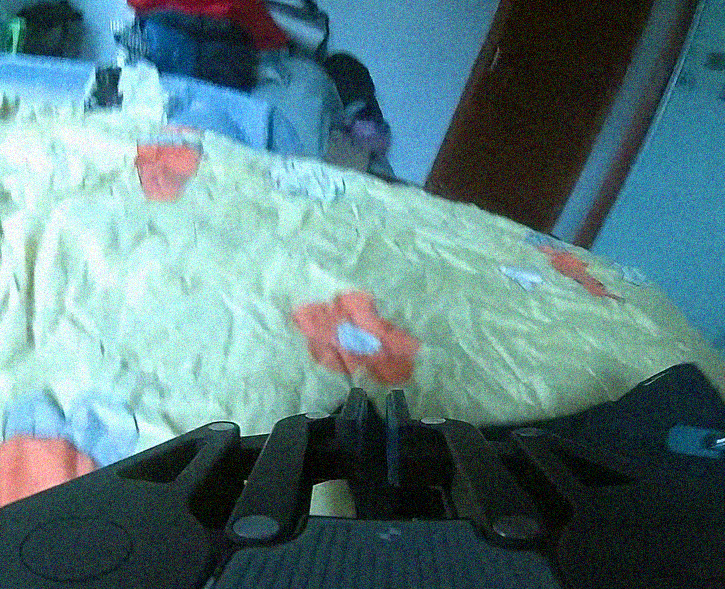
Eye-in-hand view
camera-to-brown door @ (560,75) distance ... 2.158 meters
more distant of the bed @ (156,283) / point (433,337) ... point (433,337)
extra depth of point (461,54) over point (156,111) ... 1.472 meters
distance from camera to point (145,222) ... 0.355 meters
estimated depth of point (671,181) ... 1.126 meters
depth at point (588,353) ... 0.417 meters
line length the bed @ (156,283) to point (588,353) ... 0.410 meters
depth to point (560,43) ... 2.047 meters
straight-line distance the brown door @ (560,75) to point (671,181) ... 1.390 meters
